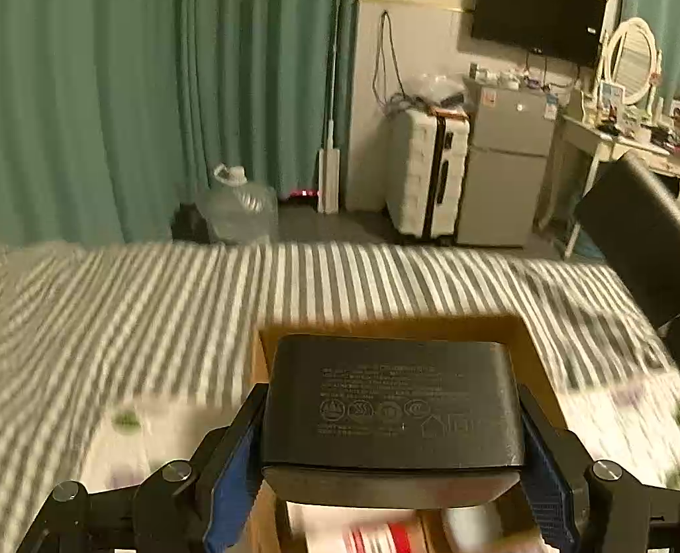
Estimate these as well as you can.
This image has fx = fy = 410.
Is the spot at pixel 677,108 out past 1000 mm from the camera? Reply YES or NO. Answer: YES
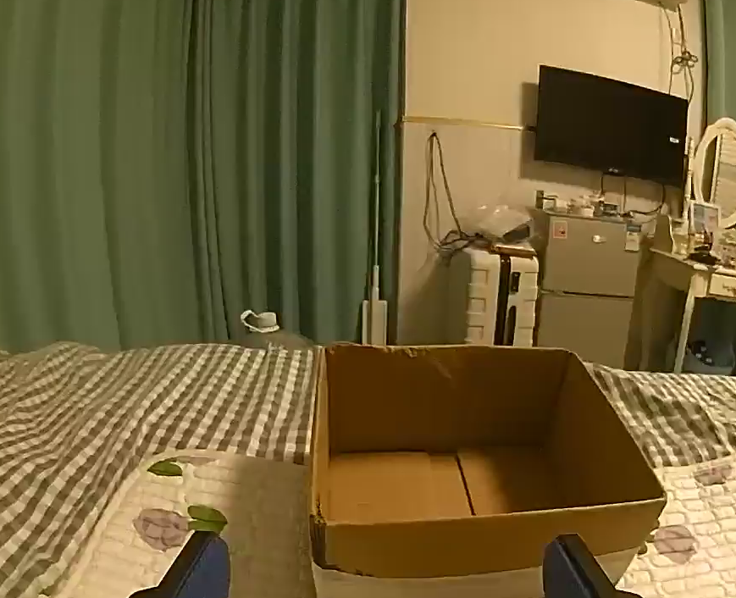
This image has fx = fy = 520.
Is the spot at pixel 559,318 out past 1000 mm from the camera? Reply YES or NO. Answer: YES
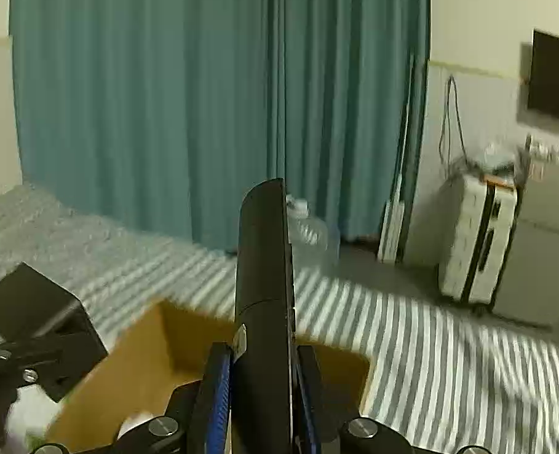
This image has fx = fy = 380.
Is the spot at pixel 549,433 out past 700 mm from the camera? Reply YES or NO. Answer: NO
